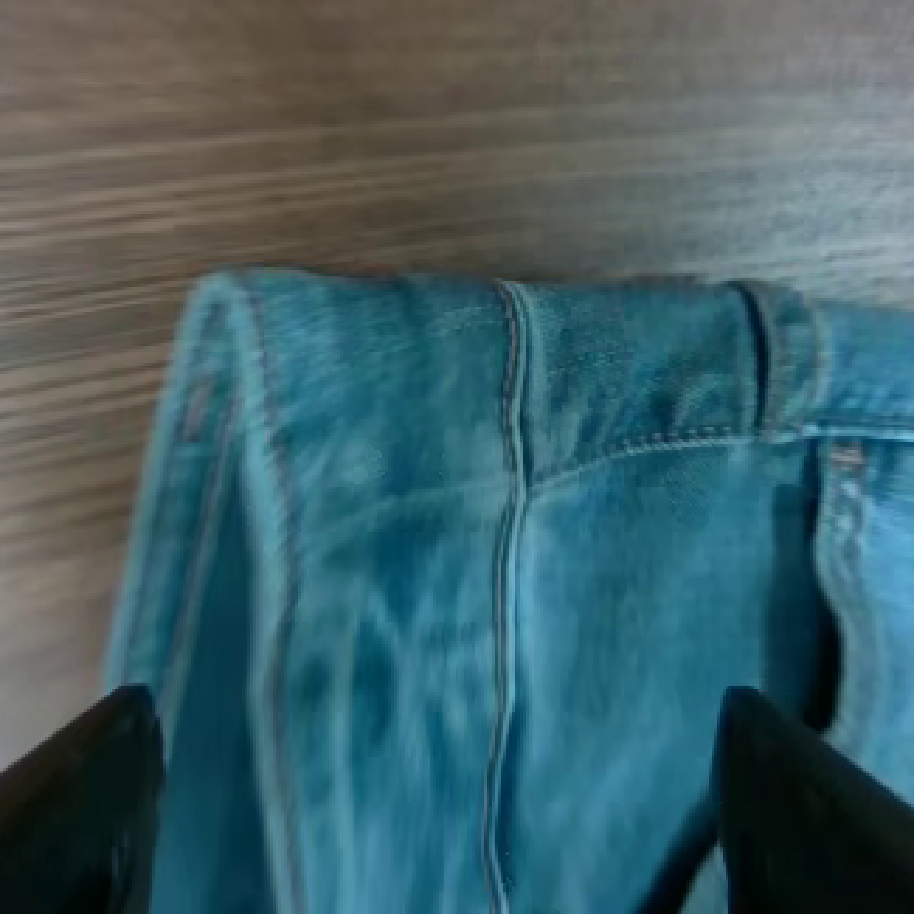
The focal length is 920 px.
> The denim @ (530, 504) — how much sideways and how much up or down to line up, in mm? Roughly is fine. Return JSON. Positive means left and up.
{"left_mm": -13, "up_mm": 1}
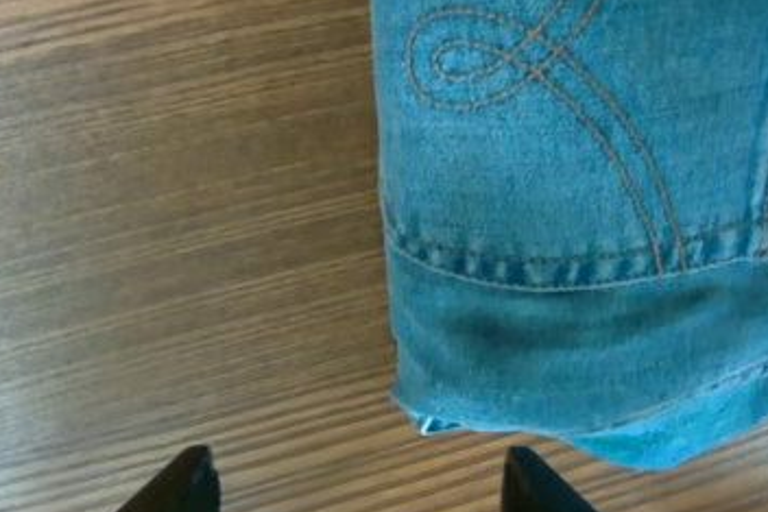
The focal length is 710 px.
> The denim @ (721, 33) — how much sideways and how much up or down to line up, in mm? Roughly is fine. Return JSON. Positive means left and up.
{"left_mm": -102, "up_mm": 35}
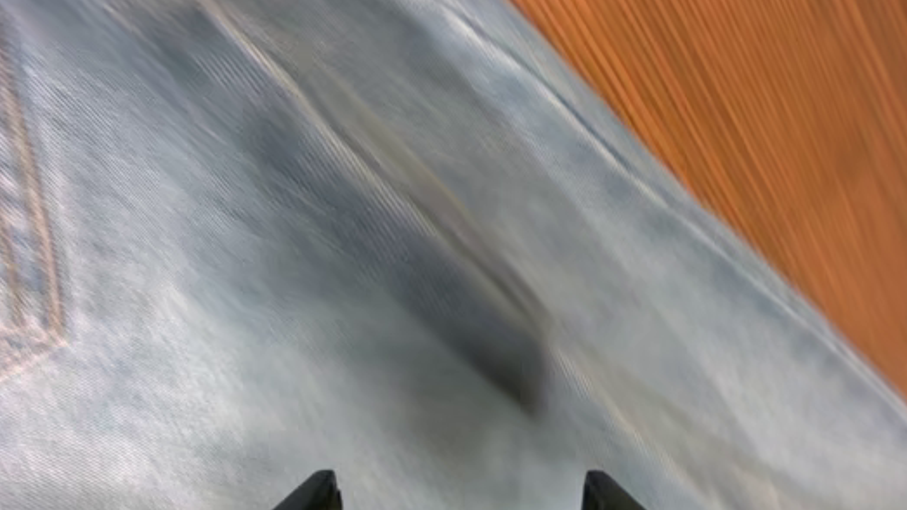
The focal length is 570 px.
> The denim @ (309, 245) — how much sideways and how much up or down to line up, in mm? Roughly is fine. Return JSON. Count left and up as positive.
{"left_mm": 38, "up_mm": 23}
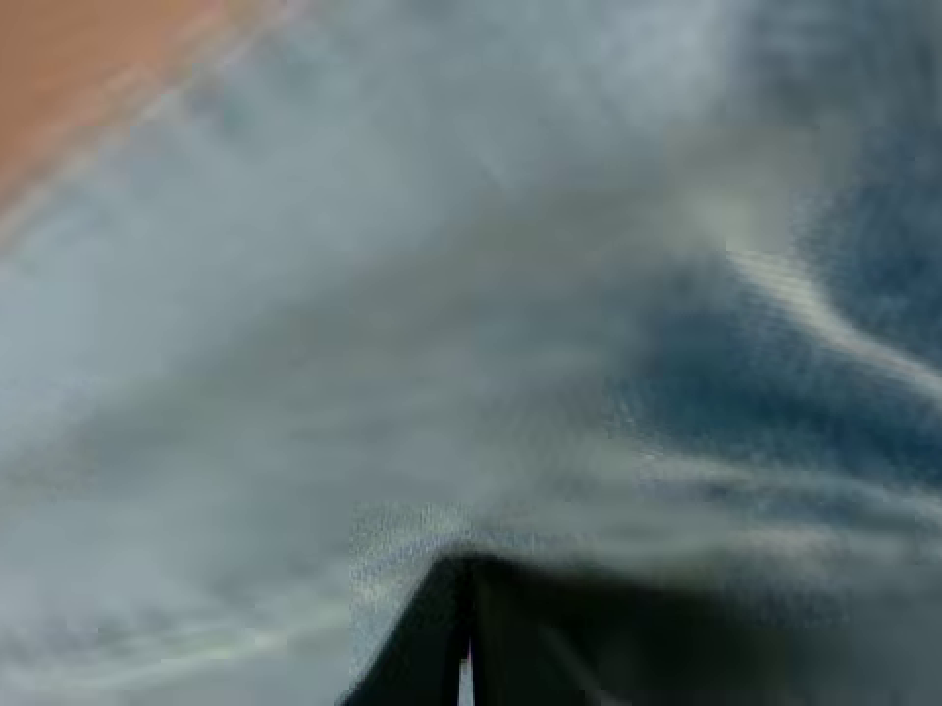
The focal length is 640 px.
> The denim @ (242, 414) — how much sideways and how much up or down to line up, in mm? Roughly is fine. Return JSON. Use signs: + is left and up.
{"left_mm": 46, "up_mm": 6}
